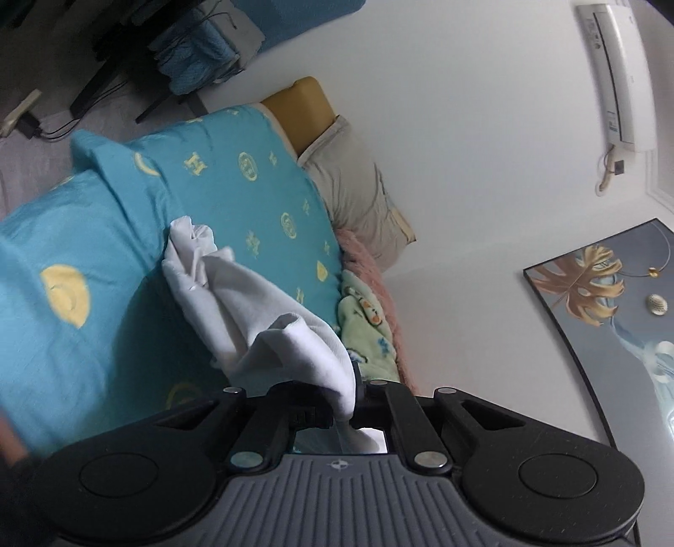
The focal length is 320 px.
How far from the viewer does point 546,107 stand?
3.483ft

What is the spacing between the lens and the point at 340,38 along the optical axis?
968 millimetres

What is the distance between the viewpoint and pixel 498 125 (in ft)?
3.81

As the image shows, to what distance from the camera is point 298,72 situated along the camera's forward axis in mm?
1060

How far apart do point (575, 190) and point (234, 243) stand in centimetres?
173.6

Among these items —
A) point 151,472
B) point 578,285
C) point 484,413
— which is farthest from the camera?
point 578,285

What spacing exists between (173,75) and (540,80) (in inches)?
59.87

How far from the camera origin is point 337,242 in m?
1.23

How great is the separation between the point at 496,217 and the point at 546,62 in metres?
0.89

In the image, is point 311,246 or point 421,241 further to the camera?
point 421,241

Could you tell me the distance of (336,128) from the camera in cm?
110.0

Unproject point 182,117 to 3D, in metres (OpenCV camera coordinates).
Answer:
(-0.681, -0.762, 1.076)

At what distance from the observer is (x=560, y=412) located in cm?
80.1

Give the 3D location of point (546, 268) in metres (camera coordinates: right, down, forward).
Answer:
(0.964, -0.118, 1.228)

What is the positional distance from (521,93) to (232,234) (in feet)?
4.60

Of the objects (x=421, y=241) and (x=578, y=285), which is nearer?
(x=578, y=285)

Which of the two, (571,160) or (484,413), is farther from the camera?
(571,160)

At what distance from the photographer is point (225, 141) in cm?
61.5

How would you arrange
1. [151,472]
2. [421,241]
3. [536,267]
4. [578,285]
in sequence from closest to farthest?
[151,472]
[578,285]
[536,267]
[421,241]

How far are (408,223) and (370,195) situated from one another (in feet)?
1.19

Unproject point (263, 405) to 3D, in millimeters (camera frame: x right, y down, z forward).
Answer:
(-23, 33, 87)

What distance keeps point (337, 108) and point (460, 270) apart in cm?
98.3

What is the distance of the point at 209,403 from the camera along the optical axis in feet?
0.28
